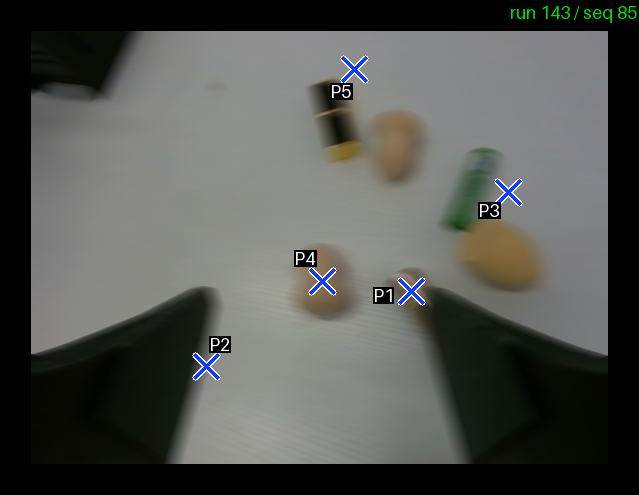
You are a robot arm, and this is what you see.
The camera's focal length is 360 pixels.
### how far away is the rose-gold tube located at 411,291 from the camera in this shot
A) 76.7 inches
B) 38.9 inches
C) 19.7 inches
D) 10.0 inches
D

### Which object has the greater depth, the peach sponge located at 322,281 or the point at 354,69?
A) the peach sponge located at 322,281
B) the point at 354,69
B

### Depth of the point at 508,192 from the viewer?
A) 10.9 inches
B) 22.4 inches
A

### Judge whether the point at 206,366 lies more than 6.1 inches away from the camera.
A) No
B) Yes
B

